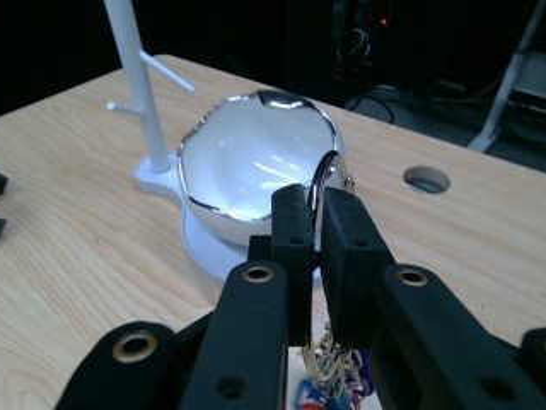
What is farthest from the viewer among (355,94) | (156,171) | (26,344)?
(355,94)

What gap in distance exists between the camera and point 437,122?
170.3 centimetres

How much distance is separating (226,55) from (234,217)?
1446mm

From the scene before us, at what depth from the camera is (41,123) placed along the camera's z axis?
522 mm

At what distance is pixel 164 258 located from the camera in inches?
13.03

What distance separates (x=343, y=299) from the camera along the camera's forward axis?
0.078 meters

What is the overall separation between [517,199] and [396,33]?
176.0cm

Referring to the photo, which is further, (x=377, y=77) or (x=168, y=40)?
(x=377, y=77)

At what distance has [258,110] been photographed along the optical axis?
0.325 metres

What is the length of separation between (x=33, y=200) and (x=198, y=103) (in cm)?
25.5

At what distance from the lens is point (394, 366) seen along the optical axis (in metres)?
0.067

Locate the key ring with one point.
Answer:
(325, 173)

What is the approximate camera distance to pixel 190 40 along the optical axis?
5.001 ft

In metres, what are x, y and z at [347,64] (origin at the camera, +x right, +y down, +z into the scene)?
(0.363, -0.686, 1.795)

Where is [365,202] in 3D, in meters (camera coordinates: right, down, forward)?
(0.094, -0.003, 0.374)

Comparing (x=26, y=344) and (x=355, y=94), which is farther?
(x=355, y=94)

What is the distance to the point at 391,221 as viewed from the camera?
353mm

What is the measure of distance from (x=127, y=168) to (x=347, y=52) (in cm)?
159.0
